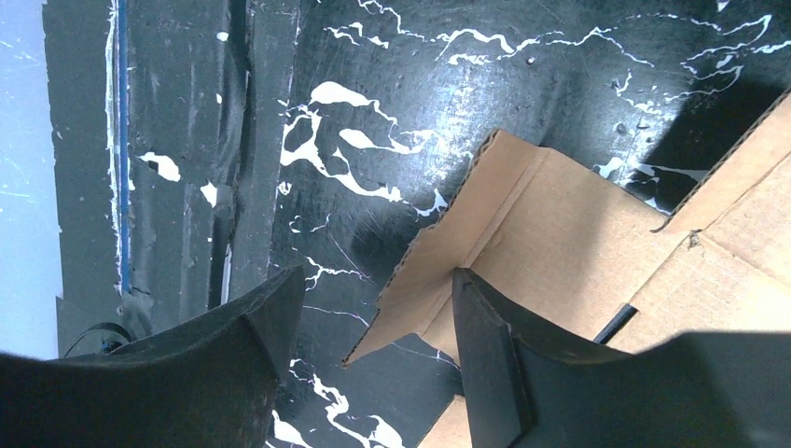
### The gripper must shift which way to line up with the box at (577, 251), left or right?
Right.

